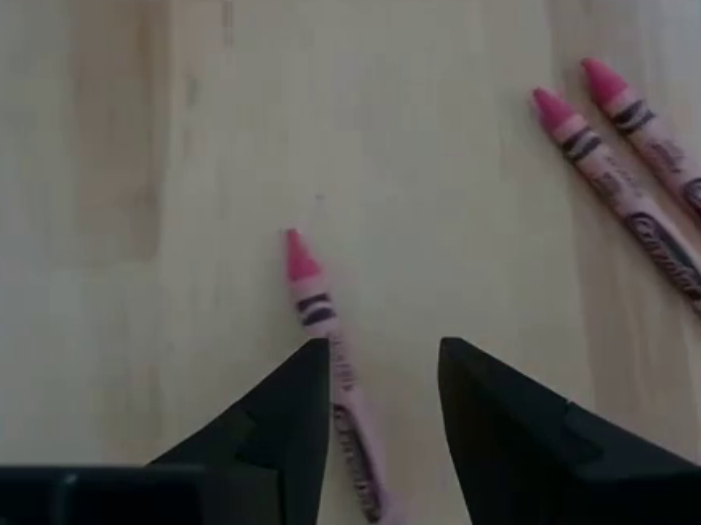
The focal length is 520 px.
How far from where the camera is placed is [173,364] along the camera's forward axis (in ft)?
0.409

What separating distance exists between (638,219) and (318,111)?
0.293ft

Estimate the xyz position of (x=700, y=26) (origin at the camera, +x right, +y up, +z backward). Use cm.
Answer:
(10.2, 6.9, -15.5)

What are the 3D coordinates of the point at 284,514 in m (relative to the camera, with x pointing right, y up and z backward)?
(-0.008, -0.030, -0.062)

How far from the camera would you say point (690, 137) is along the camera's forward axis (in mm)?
149

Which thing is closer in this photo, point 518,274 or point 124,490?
point 124,490

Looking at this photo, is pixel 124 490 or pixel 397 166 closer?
pixel 124 490

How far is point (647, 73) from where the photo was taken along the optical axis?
0.150m

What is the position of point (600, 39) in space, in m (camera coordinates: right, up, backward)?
(0.071, 0.064, -0.151)

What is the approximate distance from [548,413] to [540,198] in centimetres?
8.2

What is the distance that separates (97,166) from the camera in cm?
13.0

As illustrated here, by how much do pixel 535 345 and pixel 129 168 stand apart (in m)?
0.113

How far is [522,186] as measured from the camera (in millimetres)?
141

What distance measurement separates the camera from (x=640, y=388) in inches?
5.36

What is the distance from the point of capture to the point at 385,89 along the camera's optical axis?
141mm

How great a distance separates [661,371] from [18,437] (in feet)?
0.525

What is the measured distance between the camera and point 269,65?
139 mm

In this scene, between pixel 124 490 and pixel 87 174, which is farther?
pixel 87 174

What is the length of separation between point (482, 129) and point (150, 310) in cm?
9.8

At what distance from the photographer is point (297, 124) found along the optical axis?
0.137 m

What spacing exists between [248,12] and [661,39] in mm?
118
